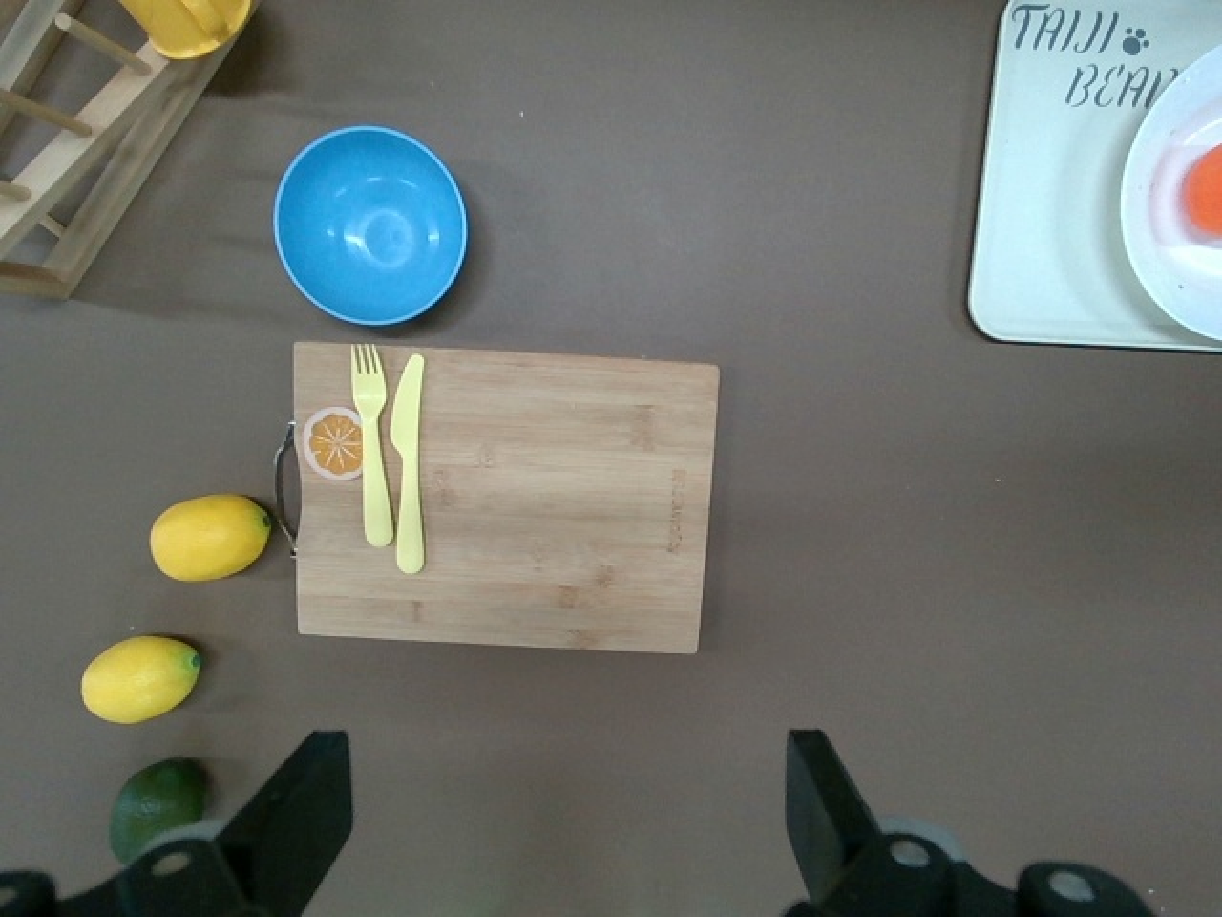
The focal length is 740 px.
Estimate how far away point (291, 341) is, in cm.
57.8
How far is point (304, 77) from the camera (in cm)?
54.9
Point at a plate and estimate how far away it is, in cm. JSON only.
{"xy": [1173, 256], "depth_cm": 58.1}
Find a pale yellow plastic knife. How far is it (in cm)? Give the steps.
Pixel: (405, 419)
Edges: (407, 362), (407, 572)
Apparent size = 572 - 362 = 210 px
True size: about 16.7 cm
Distance = focal length * true size / apparent size = 740 * 16.7 / 210 = 58.8 cm
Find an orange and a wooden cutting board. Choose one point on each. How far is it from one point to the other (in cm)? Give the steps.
Orange: pixel (333, 430), depth: about 57.6 cm
Wooden cutting board: pixel (566, 467), depth: about 58.7 cm
Gap across the image: about 18.3 cm
Depth gap = 58.7 - 57.6 = 1.1 cm
Distance = sqrt(gap across the image^2 + depth gap^2) = sqrt(18.3^2 + 1.1^2) = 18.3 cm
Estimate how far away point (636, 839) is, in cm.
64.9
